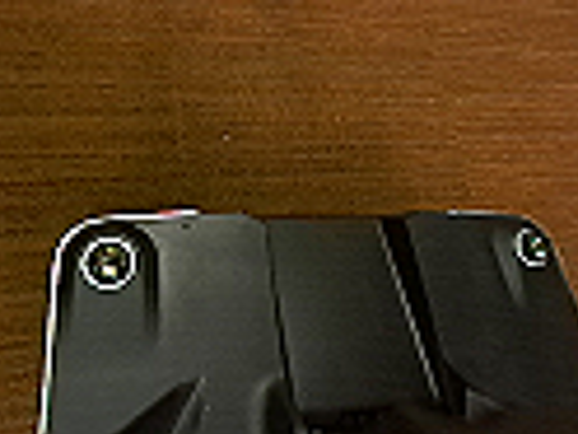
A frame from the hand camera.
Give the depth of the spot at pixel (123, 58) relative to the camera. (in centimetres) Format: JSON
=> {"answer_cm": 79.9}
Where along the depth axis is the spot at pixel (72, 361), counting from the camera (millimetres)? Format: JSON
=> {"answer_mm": 393}
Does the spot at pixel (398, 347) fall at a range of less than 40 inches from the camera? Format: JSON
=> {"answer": true}
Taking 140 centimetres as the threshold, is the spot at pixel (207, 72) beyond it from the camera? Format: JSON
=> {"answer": false}
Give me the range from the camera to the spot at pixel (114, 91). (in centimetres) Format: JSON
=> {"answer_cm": 78.1}
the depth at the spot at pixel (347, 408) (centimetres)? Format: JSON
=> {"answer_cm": 46.5}
